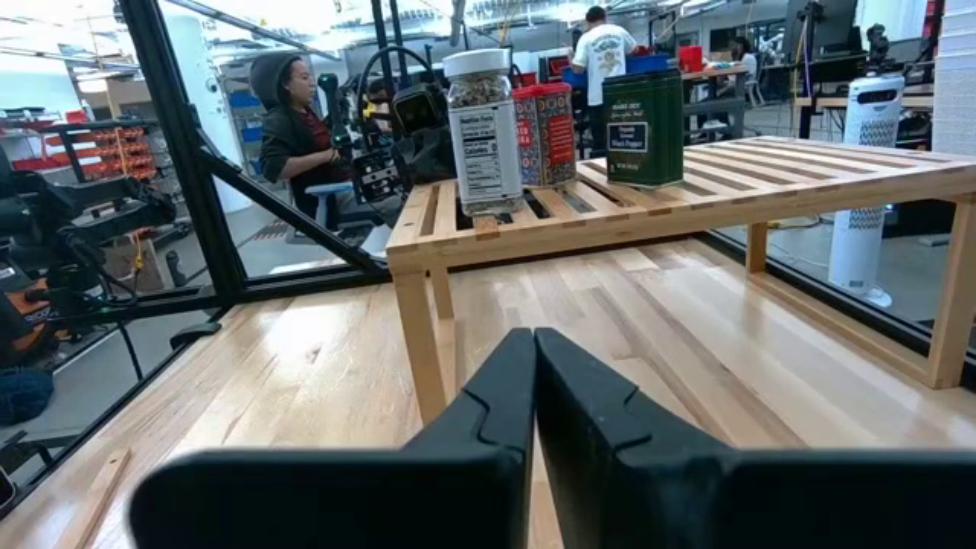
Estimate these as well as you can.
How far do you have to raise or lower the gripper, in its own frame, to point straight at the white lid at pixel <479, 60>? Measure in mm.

73 up

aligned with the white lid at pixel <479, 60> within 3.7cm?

nope

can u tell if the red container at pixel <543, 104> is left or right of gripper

right

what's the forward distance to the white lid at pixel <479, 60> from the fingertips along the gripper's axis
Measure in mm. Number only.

271

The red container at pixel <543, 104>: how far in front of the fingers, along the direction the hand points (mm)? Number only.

339

